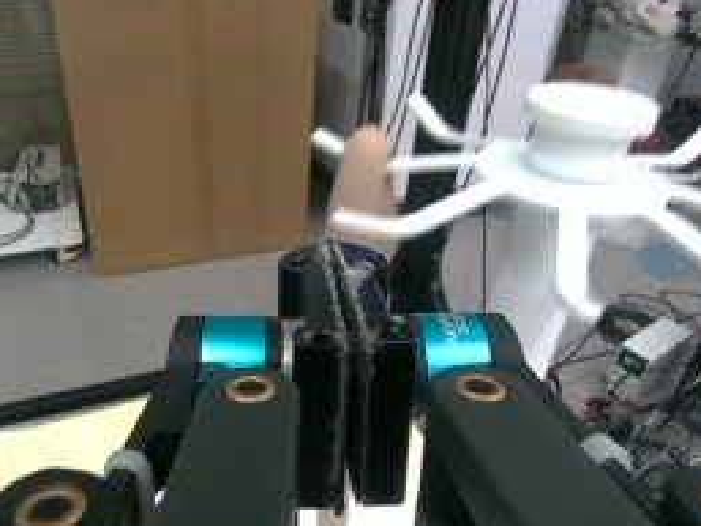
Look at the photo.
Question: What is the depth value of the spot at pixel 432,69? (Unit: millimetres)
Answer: It's roughly 1241 millimetres from the lens.

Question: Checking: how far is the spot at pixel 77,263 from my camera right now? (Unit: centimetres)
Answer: Close to 188.6 centimetres.

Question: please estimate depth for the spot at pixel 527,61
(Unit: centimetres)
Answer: Roughly 227.6 centimetres.

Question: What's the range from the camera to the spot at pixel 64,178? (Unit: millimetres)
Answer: Around 2093 millimetres.

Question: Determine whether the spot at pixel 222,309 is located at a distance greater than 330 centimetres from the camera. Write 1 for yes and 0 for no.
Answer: 0

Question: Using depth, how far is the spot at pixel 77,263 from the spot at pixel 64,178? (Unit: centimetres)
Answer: roughly 40.9 centimetres

